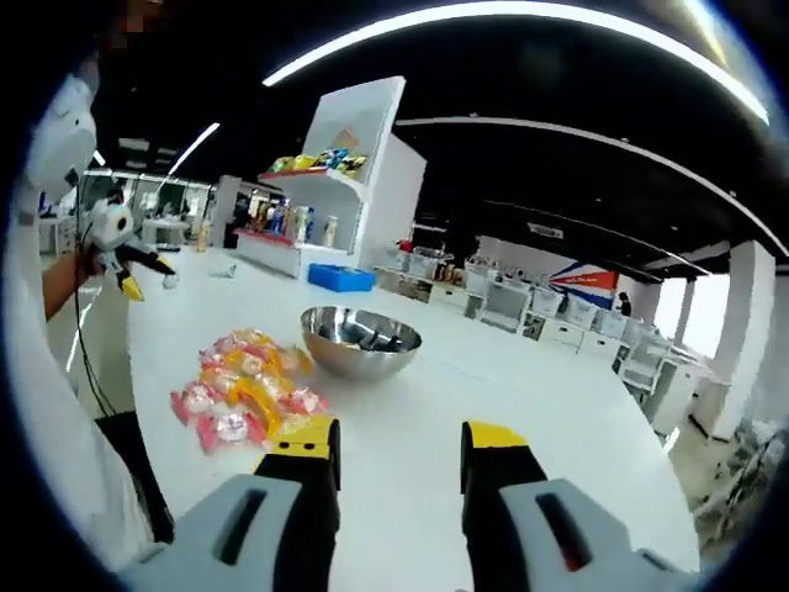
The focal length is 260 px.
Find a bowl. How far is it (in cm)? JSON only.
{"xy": [367, 342], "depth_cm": 45.7}
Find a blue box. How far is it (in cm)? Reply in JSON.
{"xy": [338, 278], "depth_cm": 103.9}
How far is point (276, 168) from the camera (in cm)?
131.1
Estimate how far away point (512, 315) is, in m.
2.325
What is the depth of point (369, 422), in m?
0.311
